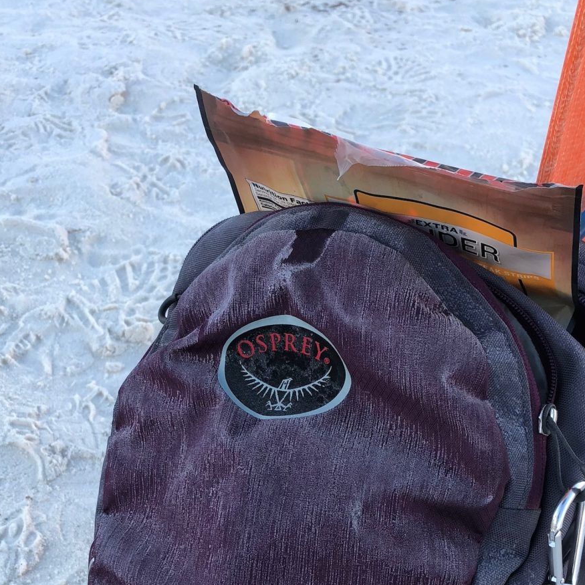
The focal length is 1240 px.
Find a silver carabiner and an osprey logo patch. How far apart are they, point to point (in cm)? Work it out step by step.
Silver carabiner: at (553, 542), depth ≈ 58.7 cm
Osprey logo patch: at (283, 370), depth ≈ 60.7 cm
Difference in the image plane ≈ 15.4 cm
Depth difference = 60.7 − 58.7 = 2.0 cm
Distance = √(difference in the image plane² + depth difference²) = √(15.4² + 2.0²) = 15.5 cm
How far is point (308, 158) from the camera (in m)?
0.644
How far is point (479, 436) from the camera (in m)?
0.577
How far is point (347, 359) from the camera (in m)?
0.595
